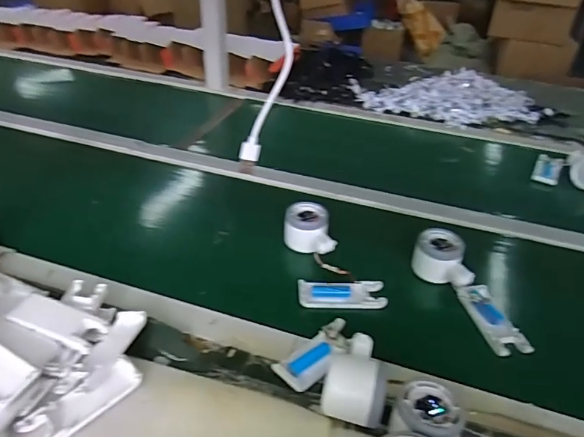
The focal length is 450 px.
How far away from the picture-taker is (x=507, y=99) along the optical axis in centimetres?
107.7

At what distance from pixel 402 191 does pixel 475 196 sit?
191mm

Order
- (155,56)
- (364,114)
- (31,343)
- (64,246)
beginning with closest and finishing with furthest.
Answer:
(31,343)
(64,246)
(364,114)
(155,56)

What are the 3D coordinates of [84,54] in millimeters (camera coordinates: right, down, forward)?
(-593, -467, 1290)

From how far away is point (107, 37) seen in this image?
4.203 ft

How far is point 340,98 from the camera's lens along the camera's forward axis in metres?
1.094

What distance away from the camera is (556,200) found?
86.0 centimetres

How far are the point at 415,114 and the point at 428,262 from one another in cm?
53.2

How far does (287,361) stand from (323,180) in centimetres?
82.0

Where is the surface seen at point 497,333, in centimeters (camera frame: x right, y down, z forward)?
(24.1, 13.5, 53.0)

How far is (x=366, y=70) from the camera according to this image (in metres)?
1.262

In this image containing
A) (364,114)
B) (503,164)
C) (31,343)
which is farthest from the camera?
(364,114)

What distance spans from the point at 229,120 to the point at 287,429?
830 millimetres

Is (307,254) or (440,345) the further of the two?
(307,254)

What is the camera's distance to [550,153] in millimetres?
880

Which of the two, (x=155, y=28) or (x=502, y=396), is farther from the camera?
(x=155, y=28)

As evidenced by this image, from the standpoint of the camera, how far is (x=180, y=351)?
484 mm

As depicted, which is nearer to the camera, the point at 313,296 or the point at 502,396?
the point at 502,396

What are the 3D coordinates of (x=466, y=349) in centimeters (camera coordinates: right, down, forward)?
(20.3, 15.2, 52.5)

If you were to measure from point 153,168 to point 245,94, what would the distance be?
0.333 m

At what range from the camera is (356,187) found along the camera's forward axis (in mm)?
1204

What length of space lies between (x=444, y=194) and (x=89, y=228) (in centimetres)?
75.3

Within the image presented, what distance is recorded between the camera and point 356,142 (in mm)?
1175
